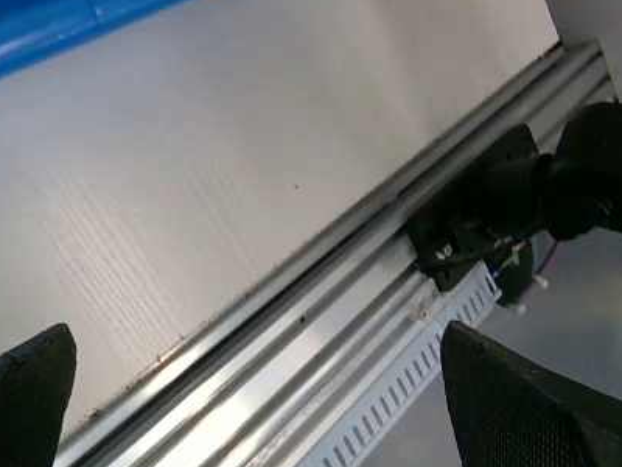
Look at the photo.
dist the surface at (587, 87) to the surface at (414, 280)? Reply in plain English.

I'd say 36.7 cm.

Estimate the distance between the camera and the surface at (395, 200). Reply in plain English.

About 48.9 cm.

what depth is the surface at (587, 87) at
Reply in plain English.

Looks like 70.5 cm.

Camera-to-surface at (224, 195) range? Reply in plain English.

Somewhere near 38.6 cm.

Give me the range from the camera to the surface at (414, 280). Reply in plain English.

The surface at (414, 280) sits about 49.3 cm away.

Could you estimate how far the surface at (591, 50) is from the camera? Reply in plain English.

Somewhere near 72.0 cm.

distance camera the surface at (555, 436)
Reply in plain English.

About 9.4 cm.

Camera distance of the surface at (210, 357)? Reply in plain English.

36.7 cm.

